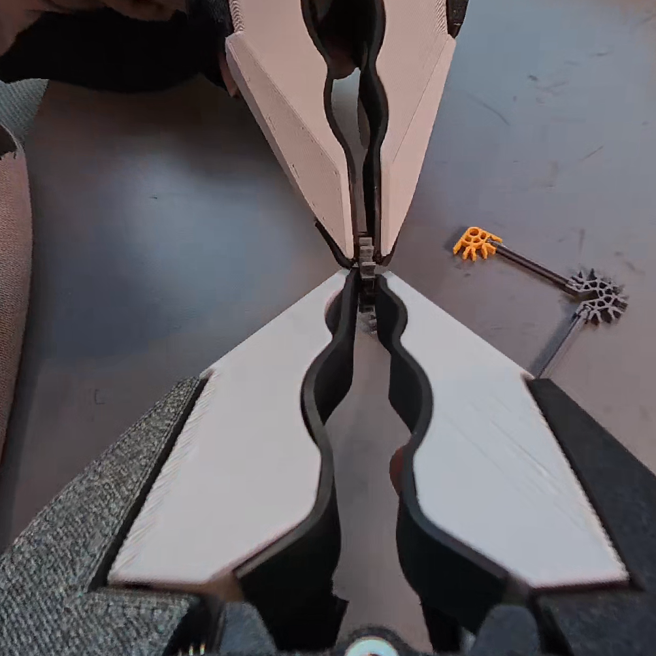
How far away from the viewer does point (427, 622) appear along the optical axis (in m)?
0.156

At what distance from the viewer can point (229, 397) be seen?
0.094 meters

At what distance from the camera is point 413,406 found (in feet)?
0.336

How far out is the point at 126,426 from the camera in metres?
0.208

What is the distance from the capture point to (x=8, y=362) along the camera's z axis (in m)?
0.217

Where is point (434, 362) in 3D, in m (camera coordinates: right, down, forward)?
(0.021, 0.007, 0.100)

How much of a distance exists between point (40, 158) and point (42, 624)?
0.282 metres

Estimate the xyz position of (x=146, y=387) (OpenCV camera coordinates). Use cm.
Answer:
(-7.0, 2.4, 21.4)

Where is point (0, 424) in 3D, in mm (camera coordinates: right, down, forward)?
(-122, 37, 209)

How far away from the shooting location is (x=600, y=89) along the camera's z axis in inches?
9.33

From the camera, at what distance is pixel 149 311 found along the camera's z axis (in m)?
0.230

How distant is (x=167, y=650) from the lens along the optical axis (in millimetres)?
59

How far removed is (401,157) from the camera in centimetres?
14.2

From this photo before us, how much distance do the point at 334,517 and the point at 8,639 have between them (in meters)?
0.041
